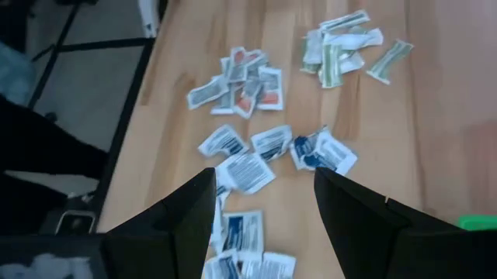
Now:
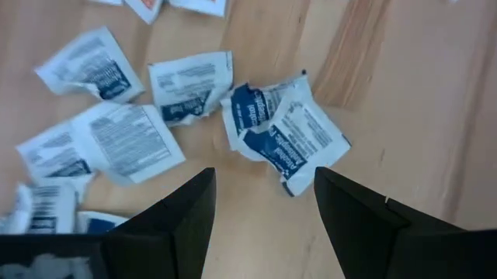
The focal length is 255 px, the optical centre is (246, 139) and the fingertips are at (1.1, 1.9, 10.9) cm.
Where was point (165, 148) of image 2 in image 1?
[264, 172]
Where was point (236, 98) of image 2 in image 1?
[295, 143]
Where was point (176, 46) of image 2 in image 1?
[262, 126]
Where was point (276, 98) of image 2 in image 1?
[314, 140]
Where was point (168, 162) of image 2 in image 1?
[267, 180]
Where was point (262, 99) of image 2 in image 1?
[308, 141]
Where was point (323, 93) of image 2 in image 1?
[337, 134]
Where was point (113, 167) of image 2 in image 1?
[239, 187]
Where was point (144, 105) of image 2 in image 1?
[252, 153]
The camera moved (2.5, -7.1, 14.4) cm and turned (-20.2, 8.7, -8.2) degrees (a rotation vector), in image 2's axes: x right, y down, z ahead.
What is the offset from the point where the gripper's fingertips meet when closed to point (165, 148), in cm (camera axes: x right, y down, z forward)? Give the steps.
Match in image 1: (264, 172)
Lens distortion: small
Without the rotation = (264, 172) rotated by (20.2, -8.7, 8.2) degrees = (227, 81)
Shift in y = 81 - 148 = -67 px
Pixels from centre = 81 - 139 = -58 px
Depth = (focal length * move down - pixels from centre * move ahead) / shift = (255 * (-7.1) - (-58) * 14.4) / (-67) = (-1810.5 - (-835.2)) / (-67) = -975.3 / (-67) = 14.6 cm
Right of the camera = (x - centre x) * depth / focal length = (165 - 246) * 14.6 / 255 = -4.6 cm
Down from the camera = (y - centre y) * depth / focal length = (148 - 139) * 14.6 / 255 = 0.5 cm
Offset = (right, down, depth) - fingertips = (-4.6, 0.5, 14.6) - (1.1, 1.9, 10.9) = (-5.7, -1.4, 3.7) cm
Is that point where the fingertips would close? no
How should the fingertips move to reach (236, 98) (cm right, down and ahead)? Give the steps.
Match in image 1: (295, 143)
Lens distortion: small
Without the rotation = (295, 143) rotated by (20.2, -8.7, 8.2) degrees = (263, 55)
Shift in y = 55 - 98 = -43 px
Pixels from centre = 55 - 139 = -84 px
Depth = (focal length * move down - pixels from centre * move ahead) / shift = (255 * (-7.1) - (-84) * 14.4) / (-43) = (-1810.5 - (-1209.6)) / (-43) = -600.9 / (-43) = 14.0 cm
Right of the camera = (x - centre x) * depth / focal length = (236 - 246) * 14.0 / 255 = -0.5 cm
Down from the camera = (y - centre y) * depth / focal length = (98 - 139) * 14.0 / 255 = -2.3 cm
Offset = (right, down, depth) - fingertips = (-0.5, -2.3, 14.0) - (1.1, 1.9, 10.9) = (-1.6, -4.2, 3.1) cm
Is that point where the fingertips would close? no
